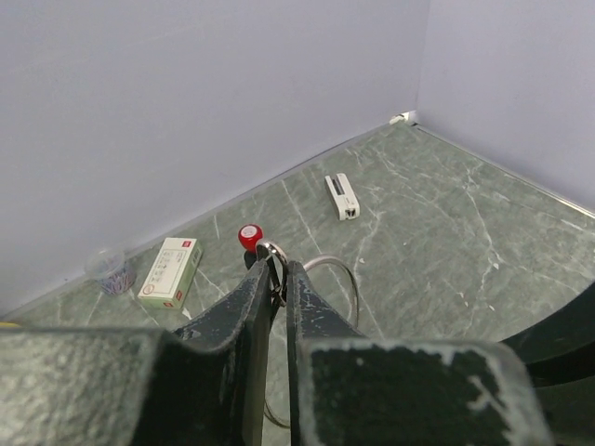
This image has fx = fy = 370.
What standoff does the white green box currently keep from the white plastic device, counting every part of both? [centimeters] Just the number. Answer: 23.0
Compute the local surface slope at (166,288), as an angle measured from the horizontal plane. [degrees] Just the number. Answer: 4
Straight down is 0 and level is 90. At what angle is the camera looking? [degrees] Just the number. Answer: 45
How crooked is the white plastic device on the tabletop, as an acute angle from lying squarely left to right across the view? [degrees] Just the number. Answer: 79
